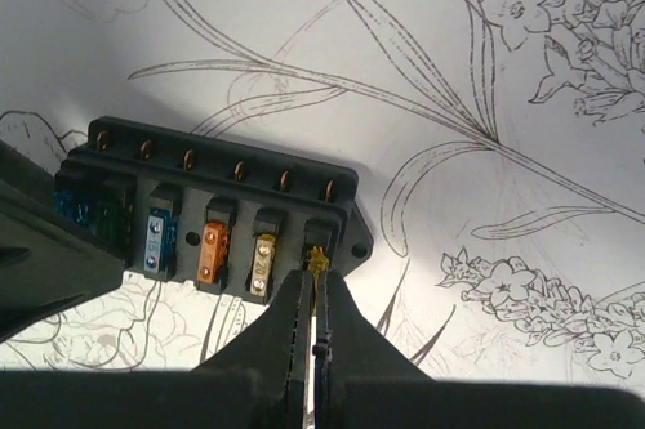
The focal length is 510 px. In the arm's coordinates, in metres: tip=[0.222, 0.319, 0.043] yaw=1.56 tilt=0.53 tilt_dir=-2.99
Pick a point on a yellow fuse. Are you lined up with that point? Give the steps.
Yellow fuse: pixel (266, 244)
Where the gripper would land: (306, 262)
Error right in the image ≈ -0.012 m
Error up in the image ≈ 0.008 m
Image right, in the arm's axes = (cos(yaw), sin(yaw)) = (cos(1.56), sin(1.56)) = (0.011, 1.000)
Image up, in the arm's axes = (-sin(yaw), cos(yaw)) = (-1.000, 0.011)
Move = error right * image right + error up * image up = -0.012 * (0.011, 1.000) + 0.008 * (-1.000, 0.011) = (-0.008, -0.012) m
Goal = tip + move = (0.222, 0.319) + (-0.008, -0.012) = (0.214, 0.307) m
Length of the move = sqrt((-0.008)^2 + (-0.012)^2) = 0.014 m
Lined up (within 0.02 m)? 0.014 < 0.02, so yes
